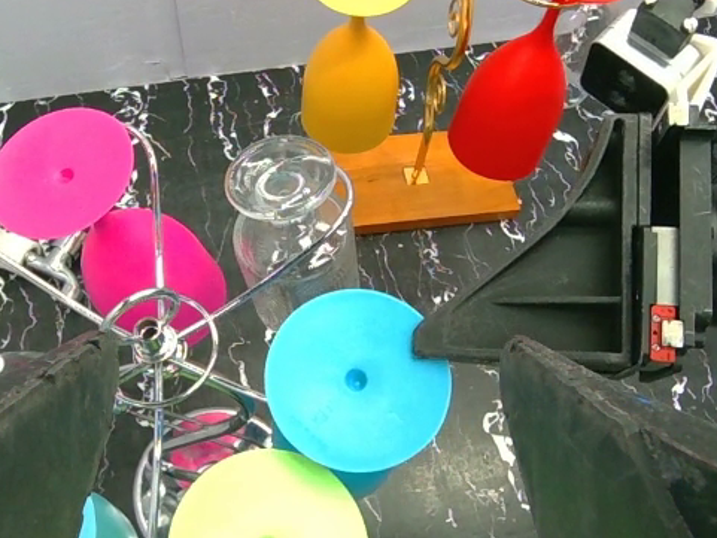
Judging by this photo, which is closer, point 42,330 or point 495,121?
point 495,121

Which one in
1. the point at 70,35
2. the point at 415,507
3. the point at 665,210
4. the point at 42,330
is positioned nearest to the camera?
the point at 665,210

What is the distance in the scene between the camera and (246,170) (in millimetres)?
325

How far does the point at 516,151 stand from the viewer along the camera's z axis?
0.509 metres

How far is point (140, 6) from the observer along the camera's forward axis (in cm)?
70.2

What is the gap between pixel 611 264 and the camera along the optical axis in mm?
256

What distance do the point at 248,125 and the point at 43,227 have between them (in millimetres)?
501

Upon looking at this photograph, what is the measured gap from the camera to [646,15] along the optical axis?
0.270 metres

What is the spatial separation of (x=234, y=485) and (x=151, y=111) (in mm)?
625

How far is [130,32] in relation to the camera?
0.724 m

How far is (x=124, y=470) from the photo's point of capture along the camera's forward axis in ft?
1.842

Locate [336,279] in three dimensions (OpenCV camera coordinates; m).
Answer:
(-0.013, 0.006, 0.362)

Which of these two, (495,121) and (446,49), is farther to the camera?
(446,49)

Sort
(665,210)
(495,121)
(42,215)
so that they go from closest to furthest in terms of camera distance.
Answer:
(665,210) → (42,215) → (495,121)

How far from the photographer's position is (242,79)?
80.8 centimetres

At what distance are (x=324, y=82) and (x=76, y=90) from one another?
1.410ft

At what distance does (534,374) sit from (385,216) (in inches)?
22.66

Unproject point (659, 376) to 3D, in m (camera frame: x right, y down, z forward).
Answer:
(0.112, 0.040, 0.246)

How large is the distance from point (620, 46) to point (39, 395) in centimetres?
26.7

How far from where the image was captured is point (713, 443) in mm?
88

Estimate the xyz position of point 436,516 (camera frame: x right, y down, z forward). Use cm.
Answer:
(6.8, 21.9, 57.3)

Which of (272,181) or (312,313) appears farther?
(272,181)

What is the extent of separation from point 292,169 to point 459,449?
0.376m
